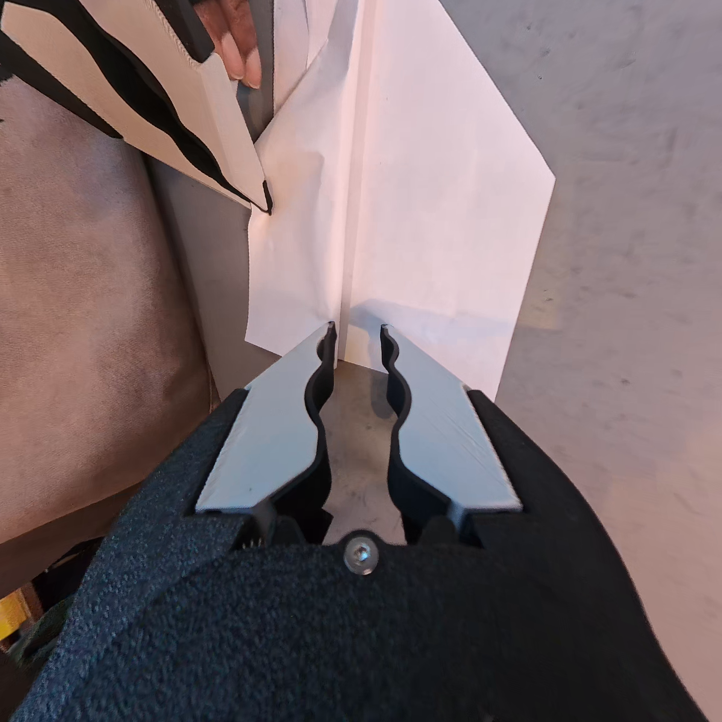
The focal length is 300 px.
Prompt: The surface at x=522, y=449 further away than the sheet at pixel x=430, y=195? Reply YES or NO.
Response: NO

